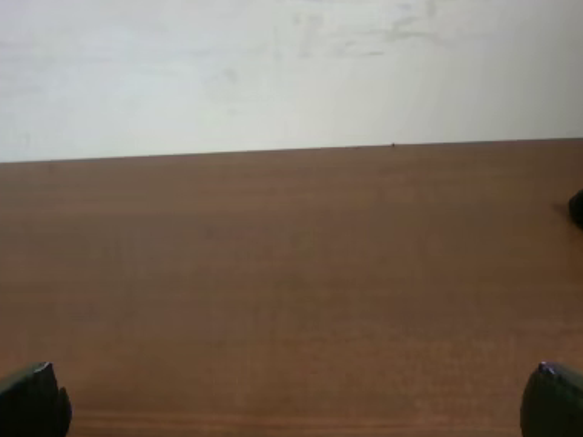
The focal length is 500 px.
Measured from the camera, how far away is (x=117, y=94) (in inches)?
23.27

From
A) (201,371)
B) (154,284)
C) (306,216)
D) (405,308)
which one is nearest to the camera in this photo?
(201,371)

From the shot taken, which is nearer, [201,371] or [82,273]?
[201,371]

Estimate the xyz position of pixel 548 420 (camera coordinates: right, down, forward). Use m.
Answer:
(0.045, 0.035, 0.087)

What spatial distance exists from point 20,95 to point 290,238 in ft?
1.29

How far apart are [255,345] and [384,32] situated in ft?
1.26

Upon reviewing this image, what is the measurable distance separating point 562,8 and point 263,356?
1.622 feet

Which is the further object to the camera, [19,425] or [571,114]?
[571,114]

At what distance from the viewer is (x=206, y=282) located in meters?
0.40

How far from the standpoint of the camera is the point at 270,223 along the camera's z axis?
475 millimetres

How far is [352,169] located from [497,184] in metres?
0.16

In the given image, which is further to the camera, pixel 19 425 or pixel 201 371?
pixel 201 371

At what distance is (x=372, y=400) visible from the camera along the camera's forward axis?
0.30m

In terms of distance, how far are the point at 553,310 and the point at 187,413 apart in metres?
0.26

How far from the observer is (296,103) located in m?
0.60

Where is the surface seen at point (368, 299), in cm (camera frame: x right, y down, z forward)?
(5.8, 6.1, 37.4)

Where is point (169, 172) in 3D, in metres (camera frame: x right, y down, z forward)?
(-0.144, -0.054, 0.587)

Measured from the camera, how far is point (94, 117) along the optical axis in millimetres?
607

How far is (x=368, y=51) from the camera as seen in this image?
0.56 m

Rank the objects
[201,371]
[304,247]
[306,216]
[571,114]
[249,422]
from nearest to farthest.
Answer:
[249,422], [201,371], [304,247], [306,216], [571,114]

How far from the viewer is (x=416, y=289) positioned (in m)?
0.38

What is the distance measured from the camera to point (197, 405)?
0.985ft

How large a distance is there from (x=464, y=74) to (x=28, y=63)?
50.8 cm
